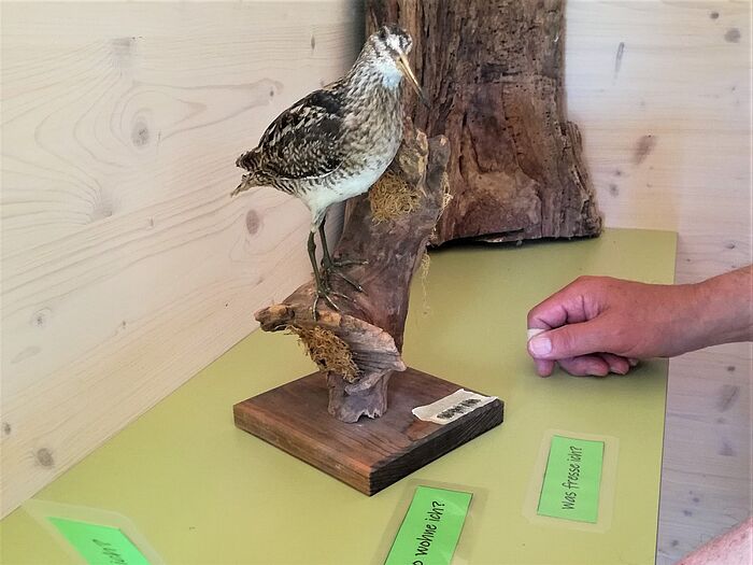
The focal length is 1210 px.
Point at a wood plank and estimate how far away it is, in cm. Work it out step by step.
Position in the image: (365, 437)
Opposite edges: (236, 424), (498, 424)
Span in pixels = 498 - 236 = 262 px
Physical span: about 19.9 cm
Distance = focal length * physical span / span in pixels = 1210 * 19.9 / 262 = 91.9 cm
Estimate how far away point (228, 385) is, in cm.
103.5
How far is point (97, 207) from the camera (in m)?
0.906
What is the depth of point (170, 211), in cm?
99.4
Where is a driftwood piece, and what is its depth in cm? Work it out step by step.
Position in the image: (378, 281)
Opposite edges: (328, 408), (425, 135)
Span in pixels = sqrt((425 - 328)^2 + (408 - 135)^2) = 290 px
Physical span: about 22.0 cm
Distance = focal length * physical span / span in pixels = 1210 * 22.0 / 290 = 91.8 cm
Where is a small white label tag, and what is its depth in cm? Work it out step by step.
Position in the image: (452, 407)
Opposite edges: (414, 415), (495, 396)
Span in pixels = sqrt((495 - 414)^2 + (415 - 396)^2) = 83 px
Physical span: about 6.4 cm
Distance = focal length * physical span / span in pixels = 1210 * 6.4 / 83 = 93.3 cm
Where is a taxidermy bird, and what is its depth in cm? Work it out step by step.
Position in the image: (336, 142)
Opposite edges: (312, 312), (394, 26)
Span in pixels = sqrt((394 - 312)^2 + (312 - 26)^2) = 298 px
Physical span: about 21.3 cm
Distance = focal length * physical span / span in pixels = 1210 * 21.3 / 298 = 86.5 cm
